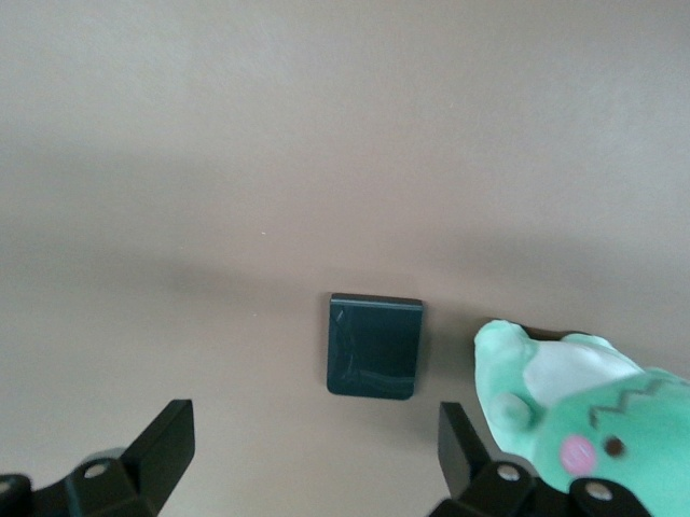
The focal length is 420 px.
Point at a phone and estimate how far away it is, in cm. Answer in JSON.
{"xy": [375, 347], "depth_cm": 33.1}
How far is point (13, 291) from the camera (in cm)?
35.4
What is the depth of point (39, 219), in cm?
33.4
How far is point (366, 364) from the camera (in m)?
0.335
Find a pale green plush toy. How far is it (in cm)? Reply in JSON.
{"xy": [573, 410], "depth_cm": 20.4}
